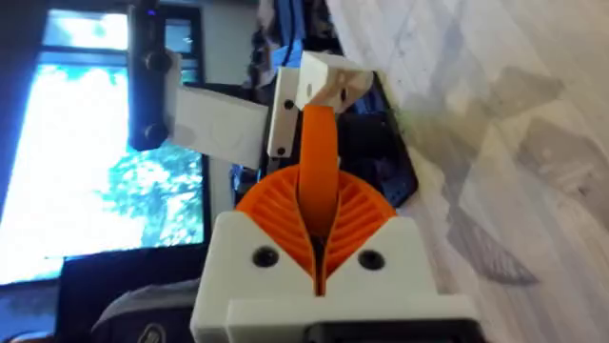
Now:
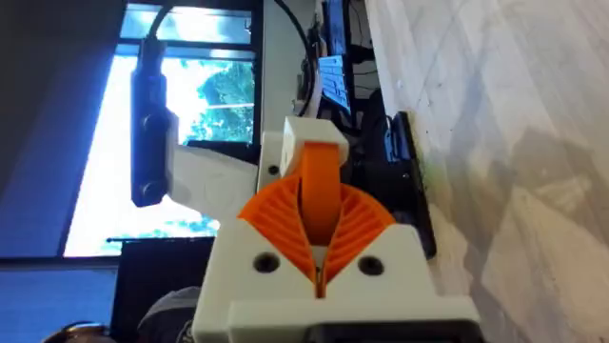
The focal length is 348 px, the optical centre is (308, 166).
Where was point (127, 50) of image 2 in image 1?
[52, 58]
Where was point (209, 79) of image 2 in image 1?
hidden
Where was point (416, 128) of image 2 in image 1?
[388, 82]
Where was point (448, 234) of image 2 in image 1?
[430, 165]
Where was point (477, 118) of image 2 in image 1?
[450, 52]
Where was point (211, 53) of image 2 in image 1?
hidden
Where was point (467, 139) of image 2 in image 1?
[443, 73]
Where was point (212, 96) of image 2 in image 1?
hidden
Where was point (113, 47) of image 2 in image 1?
[35, 55]
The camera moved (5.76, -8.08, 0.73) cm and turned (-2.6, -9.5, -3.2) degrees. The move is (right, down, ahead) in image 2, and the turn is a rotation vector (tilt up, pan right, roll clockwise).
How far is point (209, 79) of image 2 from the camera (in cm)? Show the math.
Match in image 1: hidden, so can't triangulate
Depth ≈ 312.2 cm
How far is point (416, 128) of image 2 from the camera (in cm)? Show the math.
Match in image 1: (388, 82)
Lens distortion: small
With the camera's turn undone = (388, 82) rotated by (2.6, 9.5, 3.2) degrees = (459, 66)
Shift in y = 66 - 128 = -62 px
Pixels from centre = 66 - 166 = -100 px
Depth = (focal length × move down - pixels from centre × move ahead) / shift = (348 × (-8.08) - (-100) × 0.73) / (-62) = (-2811.84 - (-73)) / (-62) = -2738.84 / (-62) = 44.2 cm
